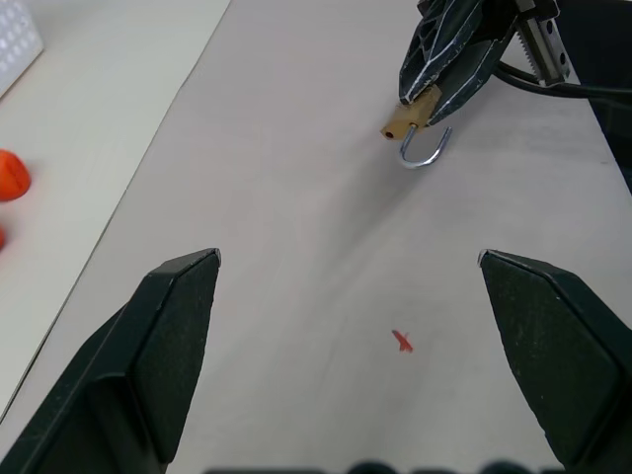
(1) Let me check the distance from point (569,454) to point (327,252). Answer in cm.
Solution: 18.4
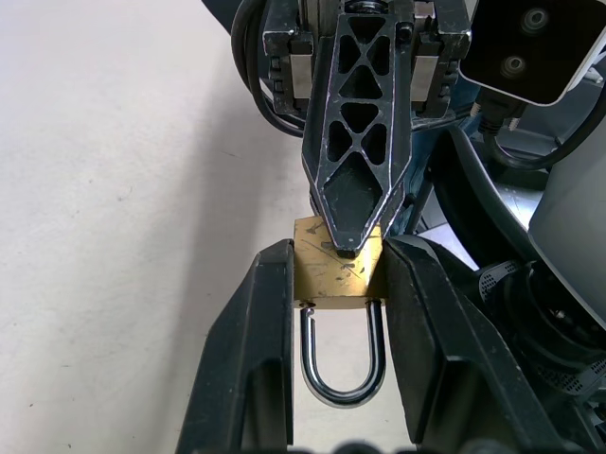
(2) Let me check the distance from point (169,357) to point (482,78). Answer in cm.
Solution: 18.1
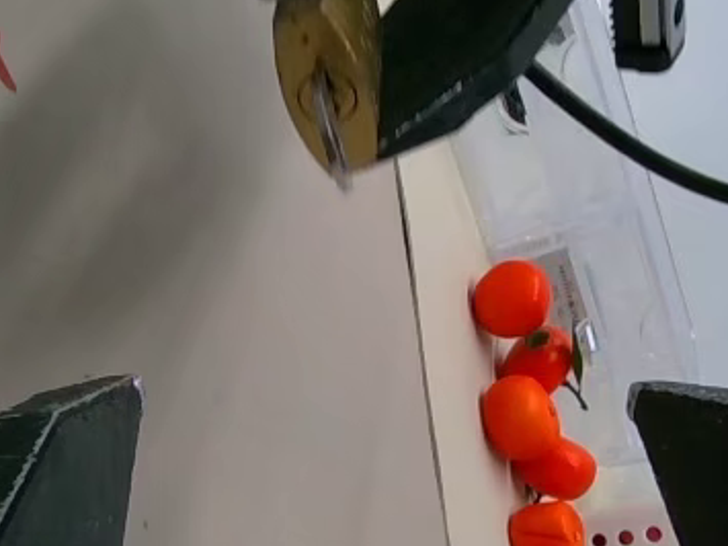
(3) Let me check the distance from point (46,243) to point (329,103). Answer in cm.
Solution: 7.3
